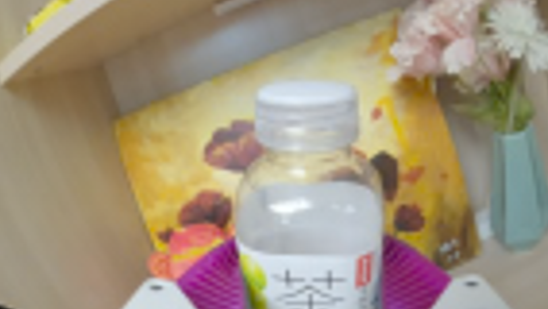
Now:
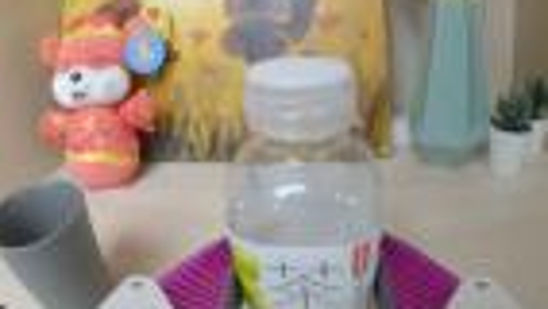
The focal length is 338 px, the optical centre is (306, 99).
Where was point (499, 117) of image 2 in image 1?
out of view
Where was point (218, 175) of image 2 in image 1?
out of view
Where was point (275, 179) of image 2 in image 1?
moved
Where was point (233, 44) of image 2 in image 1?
hidden
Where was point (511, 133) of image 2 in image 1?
out of view
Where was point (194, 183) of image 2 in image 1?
out of view
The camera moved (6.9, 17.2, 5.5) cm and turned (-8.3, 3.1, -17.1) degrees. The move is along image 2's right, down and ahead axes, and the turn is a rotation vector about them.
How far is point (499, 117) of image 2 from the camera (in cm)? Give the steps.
In image 1: out of view, so can't triangulate
Depth by eye ≈ 36.6 cm
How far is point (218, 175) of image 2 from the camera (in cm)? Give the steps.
In image 1: out of view, so can't triangulate
Depth by eye ≈ 41.3 cm
